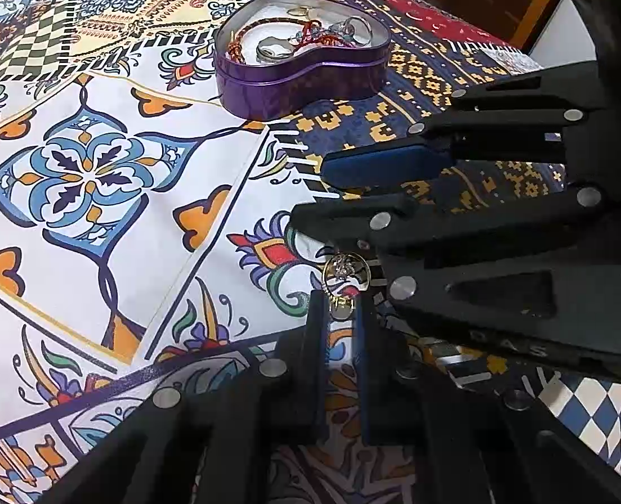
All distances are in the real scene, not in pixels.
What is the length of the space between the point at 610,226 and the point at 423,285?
0.158 ft

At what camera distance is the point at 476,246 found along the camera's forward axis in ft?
0.269

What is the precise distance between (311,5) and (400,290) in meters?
0.201

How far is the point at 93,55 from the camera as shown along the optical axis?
0.586 feet

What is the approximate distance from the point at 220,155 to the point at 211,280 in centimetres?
7.2

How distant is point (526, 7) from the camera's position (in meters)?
1.138

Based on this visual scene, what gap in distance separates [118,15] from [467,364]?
32.3 cm

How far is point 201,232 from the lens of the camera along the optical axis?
133 millimetres

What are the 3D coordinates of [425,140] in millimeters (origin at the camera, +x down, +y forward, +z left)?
(-43, 123, -44)

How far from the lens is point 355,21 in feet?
0.583

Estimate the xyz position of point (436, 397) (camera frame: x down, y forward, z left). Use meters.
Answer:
(0.034, 0.070, -0.027)

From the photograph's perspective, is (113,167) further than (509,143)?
Yes

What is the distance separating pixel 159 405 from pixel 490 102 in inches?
5.83

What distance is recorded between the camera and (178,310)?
0.326 ft

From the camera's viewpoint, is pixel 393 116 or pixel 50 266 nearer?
pixel 50 266

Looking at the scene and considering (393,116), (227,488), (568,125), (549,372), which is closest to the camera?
(227,488)

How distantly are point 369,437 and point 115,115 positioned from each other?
0.193m

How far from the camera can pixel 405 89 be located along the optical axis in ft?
0.611

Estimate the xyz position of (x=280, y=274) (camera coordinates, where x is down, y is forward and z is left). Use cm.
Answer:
(0.9, 13.1, 1.2)

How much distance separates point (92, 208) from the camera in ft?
0.398

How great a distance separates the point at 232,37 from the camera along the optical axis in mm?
170

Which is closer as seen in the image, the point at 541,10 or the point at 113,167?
the point at 113,167

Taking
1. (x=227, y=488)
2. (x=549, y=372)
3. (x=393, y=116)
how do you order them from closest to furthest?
(x=227, y=488) < (x=549, y=372) < (x=393, y=116)
